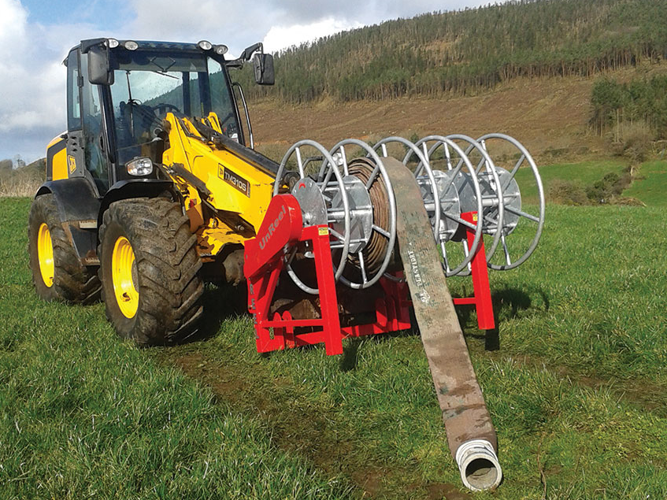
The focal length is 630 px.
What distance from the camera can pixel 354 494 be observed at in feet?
9.72

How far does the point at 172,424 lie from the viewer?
3.52 meters

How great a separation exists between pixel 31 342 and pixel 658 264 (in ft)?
22.1

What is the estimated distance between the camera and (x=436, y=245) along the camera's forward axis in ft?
12.4

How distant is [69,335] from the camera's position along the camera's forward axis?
5332 millimetres

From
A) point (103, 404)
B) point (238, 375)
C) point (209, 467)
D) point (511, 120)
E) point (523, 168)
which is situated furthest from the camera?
point (511, 120)

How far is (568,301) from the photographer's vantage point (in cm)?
598

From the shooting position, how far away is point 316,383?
4.25 metres

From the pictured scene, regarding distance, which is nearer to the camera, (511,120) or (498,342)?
(498,342)

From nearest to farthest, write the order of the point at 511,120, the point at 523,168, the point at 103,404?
the point at 103,404 → the point at 523,168 → the point at 511,120

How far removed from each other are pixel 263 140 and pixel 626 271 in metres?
62.4

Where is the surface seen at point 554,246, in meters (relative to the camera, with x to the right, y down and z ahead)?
(3.27, -0.06, 9.39)

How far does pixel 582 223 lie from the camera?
1249 cm

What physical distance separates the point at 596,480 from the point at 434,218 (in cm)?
188

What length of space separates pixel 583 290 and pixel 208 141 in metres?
3.86

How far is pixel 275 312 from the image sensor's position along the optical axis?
4.89 metres

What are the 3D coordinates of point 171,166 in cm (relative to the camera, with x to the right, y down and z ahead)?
(-148, -76, 576)

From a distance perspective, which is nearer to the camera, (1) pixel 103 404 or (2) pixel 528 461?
(2) pixel 528 461

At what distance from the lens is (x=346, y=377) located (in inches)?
168

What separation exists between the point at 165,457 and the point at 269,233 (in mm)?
1626

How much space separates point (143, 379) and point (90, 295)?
288cm

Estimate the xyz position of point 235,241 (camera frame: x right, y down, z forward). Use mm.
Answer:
(-809, -71, 5189)

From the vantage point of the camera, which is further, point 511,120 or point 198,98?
point 511,120
